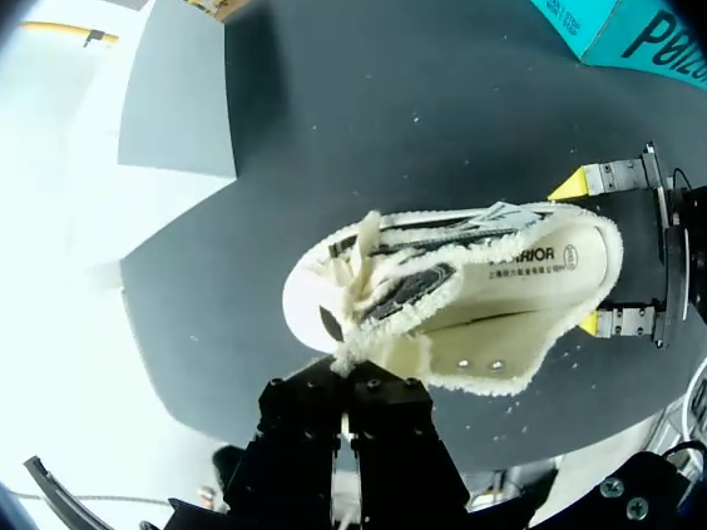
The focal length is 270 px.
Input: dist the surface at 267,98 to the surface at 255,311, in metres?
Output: 0.233m
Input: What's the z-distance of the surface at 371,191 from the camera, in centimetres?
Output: 21.2cm
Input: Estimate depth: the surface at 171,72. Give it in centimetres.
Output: 17.5cm
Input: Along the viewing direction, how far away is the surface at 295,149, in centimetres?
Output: 22.9cm
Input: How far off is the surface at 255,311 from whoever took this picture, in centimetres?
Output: 27.0cm
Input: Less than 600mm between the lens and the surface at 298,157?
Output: yes
